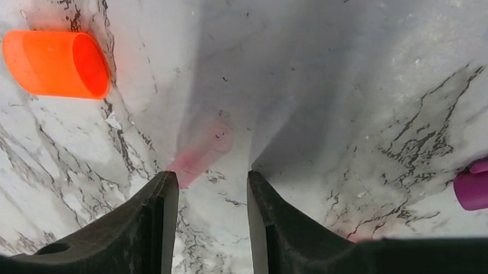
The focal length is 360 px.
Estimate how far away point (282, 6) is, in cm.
9.4
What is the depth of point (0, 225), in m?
0.331
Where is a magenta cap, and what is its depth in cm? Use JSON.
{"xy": [485, 188], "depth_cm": 10.3}
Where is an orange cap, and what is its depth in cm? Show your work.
Pixel: (60, 63)
Edge pixels: (5, 60), (107, 67)
Apparent size = √((107 − 5)² + (67 − 60)²) = 102 px
True size ≈ 3.5 cm
Distance = focal length × true size / apparent size = 360 × 3.5 / 102 = 12.4 cm
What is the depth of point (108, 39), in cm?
12.3
